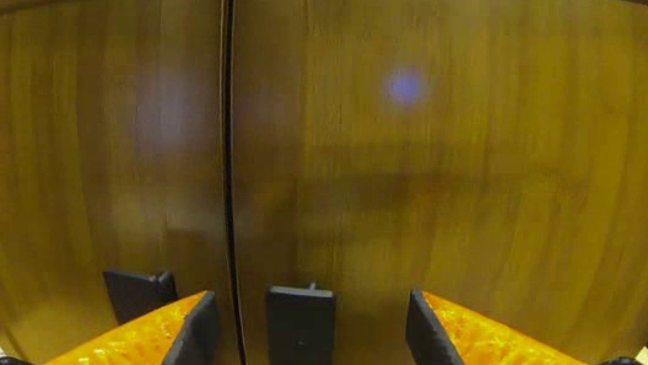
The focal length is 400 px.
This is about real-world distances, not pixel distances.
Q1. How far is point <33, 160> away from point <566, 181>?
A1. 30.4 cm

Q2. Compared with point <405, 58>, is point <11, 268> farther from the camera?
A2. Yes

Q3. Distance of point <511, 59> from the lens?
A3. 15.4 cm

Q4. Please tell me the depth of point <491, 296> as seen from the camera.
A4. 19.4 cm

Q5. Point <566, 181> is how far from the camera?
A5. 16.9 cm

